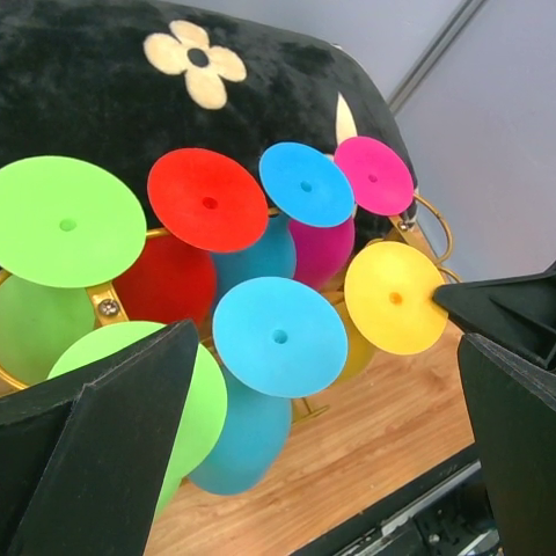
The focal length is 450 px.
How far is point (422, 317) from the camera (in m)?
0.289
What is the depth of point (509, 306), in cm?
29.2
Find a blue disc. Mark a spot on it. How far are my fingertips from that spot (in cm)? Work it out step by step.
Where the fingertips would meet: pixel (325, 338), depth ≈ 14.9 cm
Blue disc: pixel (306, 185), depth ≈ 32.9 cm
Ahead = object depth - fingertip depth = 32.9 - 14.9 = 18.0 cm
Right of the fingertips ≈ -1.5 cm
Down from the fingertips ≈ -8.8 cm
Total distance = √(ahead² + right² + down²) = √(18.0² + (-1.5)² + (-8.8)²) = 20.1 cm
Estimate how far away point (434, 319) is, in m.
0.292
